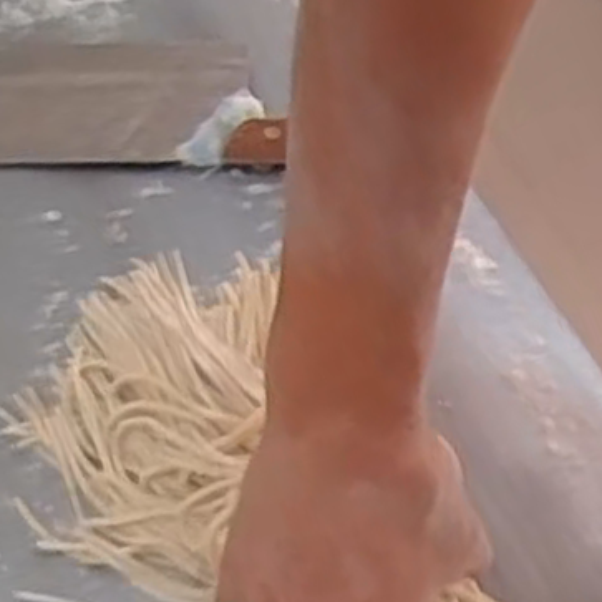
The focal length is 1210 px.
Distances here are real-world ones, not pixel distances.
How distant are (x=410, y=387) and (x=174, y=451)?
175 millimetres

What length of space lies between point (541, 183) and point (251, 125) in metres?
1.082

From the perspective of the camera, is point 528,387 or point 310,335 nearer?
point 310,335

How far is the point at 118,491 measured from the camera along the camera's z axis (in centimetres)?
60.7

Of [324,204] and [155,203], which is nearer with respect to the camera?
[324,204]

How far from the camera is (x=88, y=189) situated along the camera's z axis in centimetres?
70.2

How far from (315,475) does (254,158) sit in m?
0.268

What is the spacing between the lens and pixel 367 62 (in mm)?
408

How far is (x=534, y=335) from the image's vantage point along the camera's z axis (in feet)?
2.160

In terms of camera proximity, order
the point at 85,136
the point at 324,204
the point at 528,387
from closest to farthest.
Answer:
the point at 324,204
the point at 528,387
the point at 85,136

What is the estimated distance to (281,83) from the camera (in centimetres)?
70.7

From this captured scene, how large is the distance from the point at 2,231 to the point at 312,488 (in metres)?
0.297

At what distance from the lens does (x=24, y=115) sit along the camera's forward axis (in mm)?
724

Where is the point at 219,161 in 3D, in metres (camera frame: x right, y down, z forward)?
(-0.047, -0.082, 0.699)

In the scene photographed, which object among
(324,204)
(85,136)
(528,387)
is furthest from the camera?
(85,136)

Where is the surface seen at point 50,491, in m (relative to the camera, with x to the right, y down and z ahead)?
(-0.126, 0.095, 0.616)

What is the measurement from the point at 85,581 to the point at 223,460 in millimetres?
87

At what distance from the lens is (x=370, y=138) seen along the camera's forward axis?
0.425 metres

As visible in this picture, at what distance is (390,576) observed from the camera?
1.580ft

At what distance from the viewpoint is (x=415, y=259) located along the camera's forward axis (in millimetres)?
452

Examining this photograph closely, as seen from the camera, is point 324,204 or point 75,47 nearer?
point 324,204

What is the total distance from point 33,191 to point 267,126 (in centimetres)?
14.3

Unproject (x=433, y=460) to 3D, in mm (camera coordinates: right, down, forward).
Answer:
(54, 64, 499)
